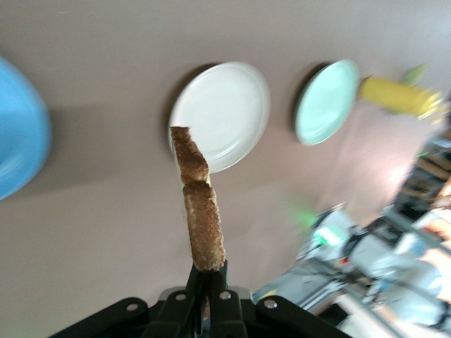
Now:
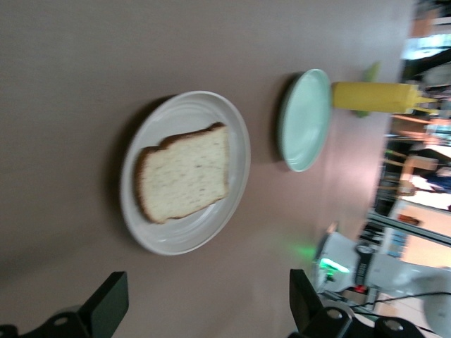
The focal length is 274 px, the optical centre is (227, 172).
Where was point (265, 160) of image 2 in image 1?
[282, 128]
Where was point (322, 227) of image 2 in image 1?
[326, 202]
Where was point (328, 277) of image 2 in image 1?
[318, 245]
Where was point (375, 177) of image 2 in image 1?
[400, 178]
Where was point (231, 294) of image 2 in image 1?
[229, 223]
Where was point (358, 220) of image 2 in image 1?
[370, 212]
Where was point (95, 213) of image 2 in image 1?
[150, 130]
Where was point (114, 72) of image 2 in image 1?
[181, 42]
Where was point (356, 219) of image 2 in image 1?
[367, 210]
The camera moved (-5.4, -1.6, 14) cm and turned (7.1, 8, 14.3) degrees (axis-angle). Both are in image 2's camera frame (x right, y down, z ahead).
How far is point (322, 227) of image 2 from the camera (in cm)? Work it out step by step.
In image 1: (326, 202)
Lens distortion: small
Without the rotation = (326, 202) rotated by (-7.1, -8, -14.3) degrees = (294, 214)
Shift in x = 294 - 322 = -28 px
Pixels from centre = 294 - 227 = 67 px
Depth = (focal length · move right - pixels from centre · move ahead) / shift = (274 · (-5.4) - 67 · 14) / (-28) = (-1479.6 - 938) / (-28) = -2417.6 / (-28) = 86.3 cm
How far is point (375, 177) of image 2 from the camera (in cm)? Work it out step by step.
In image 1: (400, 178)
Lens distortion: small
Without the rotation = (400, 178) rotated by (-7.1, -8, -14.3) degrees = (352, 175)
Shift in x = 352 - 375 = -23 px
Pixels from centre = 352 - 227 = 125 px
Depth = (focal length · move right - pixels from centre · move ahead) / shift = (274 · (-5.4) - 125 · 14) / (-23) = (-1479.6 - 1750) / (-23) = -3229.6 / (-23) = 140.4 cm
